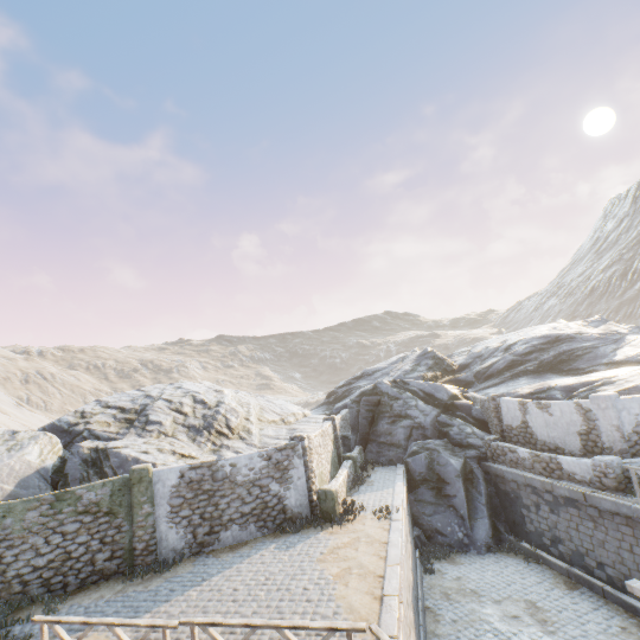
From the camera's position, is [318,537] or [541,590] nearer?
[318,537]

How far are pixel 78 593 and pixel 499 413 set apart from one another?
1905 centimetres

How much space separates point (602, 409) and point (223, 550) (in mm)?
14550

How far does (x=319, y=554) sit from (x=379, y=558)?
194cm

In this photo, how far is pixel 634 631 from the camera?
38.6ft

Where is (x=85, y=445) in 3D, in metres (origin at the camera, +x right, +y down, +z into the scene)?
(-10.09, 5.41, 15.79)

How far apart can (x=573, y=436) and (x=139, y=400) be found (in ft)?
75.3

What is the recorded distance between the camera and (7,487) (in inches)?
531

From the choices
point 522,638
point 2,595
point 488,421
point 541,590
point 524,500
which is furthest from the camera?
point 488,421

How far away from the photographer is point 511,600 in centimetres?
1385

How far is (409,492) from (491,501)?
151 inches

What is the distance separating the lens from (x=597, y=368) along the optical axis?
25.8m

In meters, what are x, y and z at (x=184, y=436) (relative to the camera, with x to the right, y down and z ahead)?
(-7.25, 6.24, 19.79)

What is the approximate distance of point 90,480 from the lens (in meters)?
14.2

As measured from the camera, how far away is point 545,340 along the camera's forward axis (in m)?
30.0

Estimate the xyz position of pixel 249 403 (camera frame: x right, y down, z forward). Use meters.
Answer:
(-5.09, 6.01, 26.77)

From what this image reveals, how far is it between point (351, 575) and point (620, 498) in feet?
31.0

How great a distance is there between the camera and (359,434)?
24400 mm

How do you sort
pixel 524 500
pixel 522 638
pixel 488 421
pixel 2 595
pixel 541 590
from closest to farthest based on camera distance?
pixel 2 595, pixel 522 638, pixel 541 590, pixel 524 500, pixel 488 421

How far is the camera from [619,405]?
14.5 metres

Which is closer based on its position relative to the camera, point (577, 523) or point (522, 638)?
point (522, 638)

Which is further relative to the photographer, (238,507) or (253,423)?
(253,423)

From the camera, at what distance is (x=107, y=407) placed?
22347 mm
